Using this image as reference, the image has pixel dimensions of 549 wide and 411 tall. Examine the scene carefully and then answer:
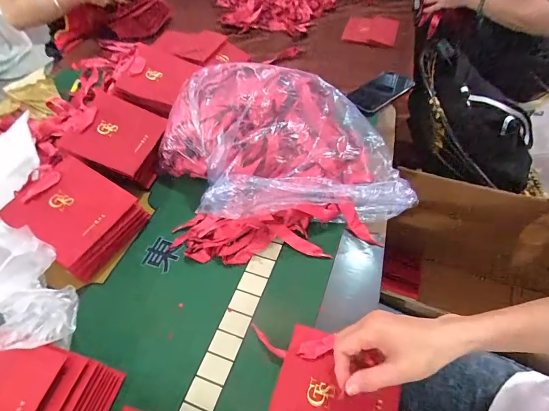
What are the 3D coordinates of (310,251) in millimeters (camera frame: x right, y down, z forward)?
(56, 72, 508)

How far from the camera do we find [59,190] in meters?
0.510

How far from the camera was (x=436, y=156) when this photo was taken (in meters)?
0.727

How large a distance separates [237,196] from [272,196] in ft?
0.166

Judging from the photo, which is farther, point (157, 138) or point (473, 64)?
point (473, 64)

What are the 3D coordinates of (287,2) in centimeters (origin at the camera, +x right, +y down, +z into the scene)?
(3.8, -60.7, 99.6)

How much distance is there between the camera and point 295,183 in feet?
1.609

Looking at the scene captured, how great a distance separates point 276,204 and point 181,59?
45.8 centimetres

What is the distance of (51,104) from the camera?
2.409 feet

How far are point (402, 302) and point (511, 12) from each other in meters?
0.857

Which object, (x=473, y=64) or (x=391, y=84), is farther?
(x=473, y=64)

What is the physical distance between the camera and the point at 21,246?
40.7 cm

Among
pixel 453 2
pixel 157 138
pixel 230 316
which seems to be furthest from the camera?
pixel 453 2

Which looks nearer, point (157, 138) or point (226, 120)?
point (226, 120)

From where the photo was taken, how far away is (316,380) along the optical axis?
38.7 cm

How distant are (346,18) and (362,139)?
617 mm

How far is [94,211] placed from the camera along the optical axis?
511mm

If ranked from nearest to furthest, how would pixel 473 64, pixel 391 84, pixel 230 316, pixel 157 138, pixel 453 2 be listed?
pixel 230 316 < pixel 157 138 < pixel 391 84 < pixel 473 64 < pixel 453 2

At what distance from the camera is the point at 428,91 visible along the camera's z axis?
718 millimetres

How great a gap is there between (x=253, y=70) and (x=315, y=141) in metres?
0.158

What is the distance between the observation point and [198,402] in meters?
0.400

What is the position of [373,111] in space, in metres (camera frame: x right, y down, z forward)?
(0.201, -0.192, 0.674)

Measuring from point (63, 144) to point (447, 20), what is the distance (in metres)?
0.955
